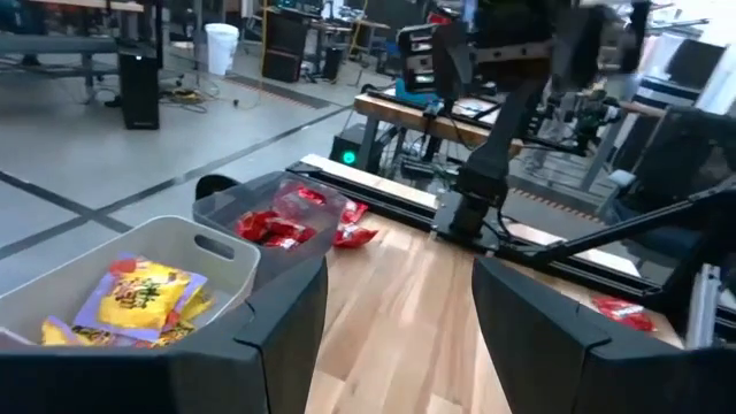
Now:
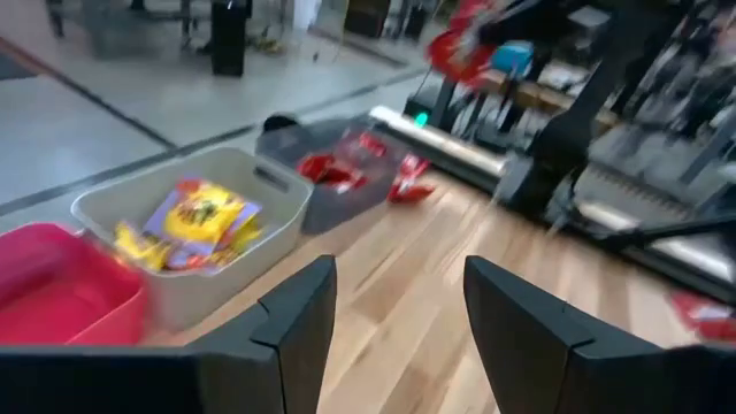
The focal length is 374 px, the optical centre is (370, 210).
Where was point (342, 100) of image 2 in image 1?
[268, 144]
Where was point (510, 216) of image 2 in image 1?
[449, 248]
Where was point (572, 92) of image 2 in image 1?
[483, 119]
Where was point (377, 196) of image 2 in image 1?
[323, 246]
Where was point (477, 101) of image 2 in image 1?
[400, 134]
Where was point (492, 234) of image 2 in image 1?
[436, 267]
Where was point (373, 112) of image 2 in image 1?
[304, 160]
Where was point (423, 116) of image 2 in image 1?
[351, 154]
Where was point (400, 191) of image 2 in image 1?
[344, 238]
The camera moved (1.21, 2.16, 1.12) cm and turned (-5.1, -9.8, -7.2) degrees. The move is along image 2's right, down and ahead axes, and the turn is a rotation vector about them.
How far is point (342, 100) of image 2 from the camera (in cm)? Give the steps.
In image 1: (268, 144)
Lens distortion: small
Without the rotation = (268, 144) rotated by (5.1, 9.8, 7.2) degrees = (344, 103)
Parallax in y = 103 − 100 = 3 px, too small to triangulate
Depth ≈ 337.7 cm
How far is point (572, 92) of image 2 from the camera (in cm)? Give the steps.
In image 1: (483, 119)
Lens distortion: small
Without the rotation = (483, 119) rotated by (5.1, 9.8, 7.2) degrees = (576, 95)
Parallax in x = 576 − 572 = 4 px, too small to triangulate
Depth ≈ 158.6 cm
